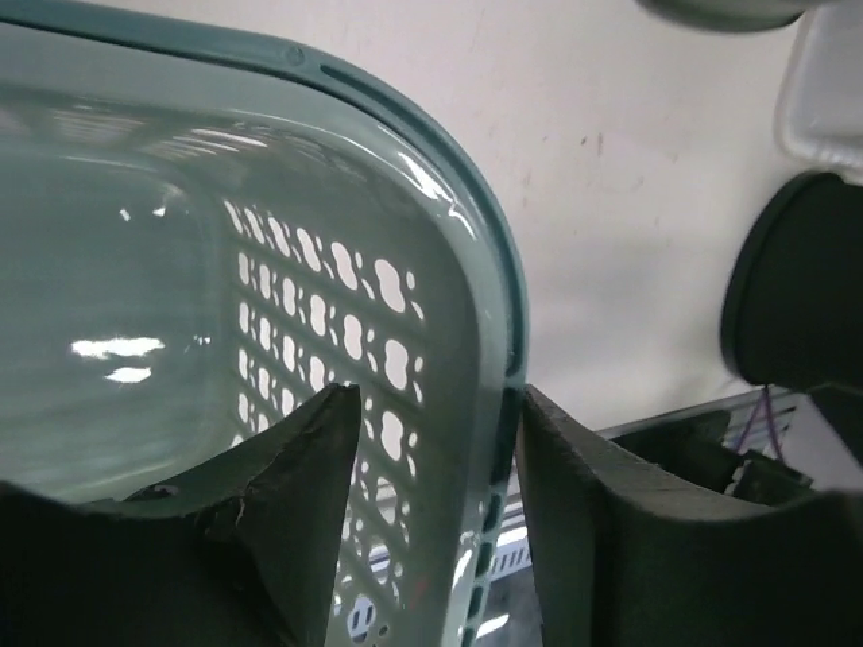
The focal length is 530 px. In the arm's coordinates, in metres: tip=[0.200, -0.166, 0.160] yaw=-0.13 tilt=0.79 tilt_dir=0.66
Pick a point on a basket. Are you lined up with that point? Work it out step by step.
Basket: at (406, 309)
Spot straight below the gripper: (432, 392)
Error right in the picture ~ -0.005 m
Error up in the picture ~ 0.025 m
Picture right, in the arm's axes = (cos(yaw), sin(yaw)) = (cos(-0.13), sin(-0.13)) = (0.992, -0.130)
Picture up, in the arm's axes = (-sin(yaw), cos(yaw)) = (0.130, 0.992)
Move = error right * picture right + error up * picture up = -0.005 * (0.992, -0.130) + 0.025 * (0.130, 0.992) = (-0.002, 0.025) m
Target = tip + move = (0.200, -0.166) + (-0.002, 0.025) = (0.198, -0.141) m
Length of the move = sqrt((-0.002)**2 + 0.025**2) = 0.025 m
Lined up (within 0.02 m)? 0.025 >= 0.02, so no
